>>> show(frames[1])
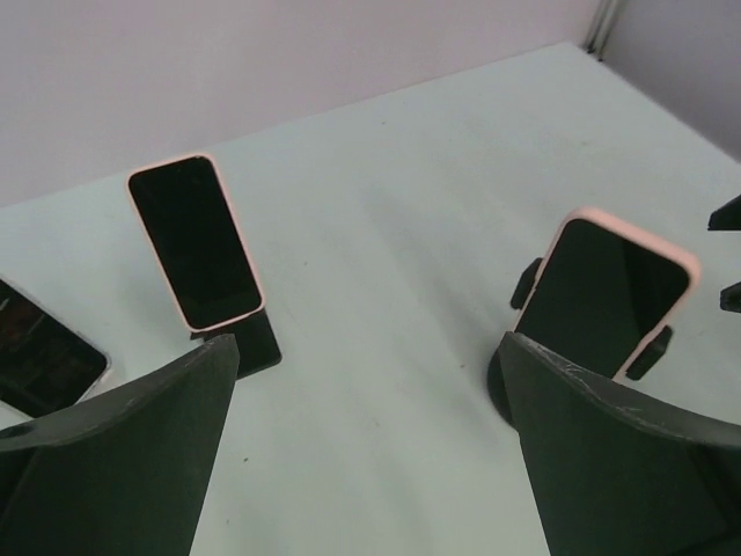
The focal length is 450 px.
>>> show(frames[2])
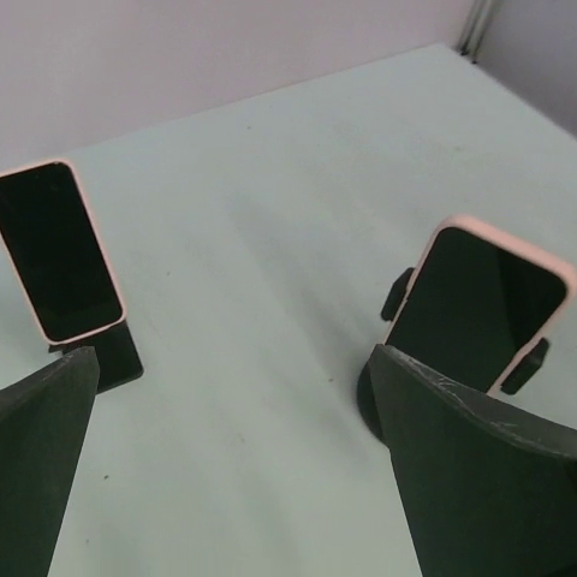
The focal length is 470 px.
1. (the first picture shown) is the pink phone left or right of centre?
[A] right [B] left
[A]
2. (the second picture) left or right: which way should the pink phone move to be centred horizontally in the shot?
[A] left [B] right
[A]
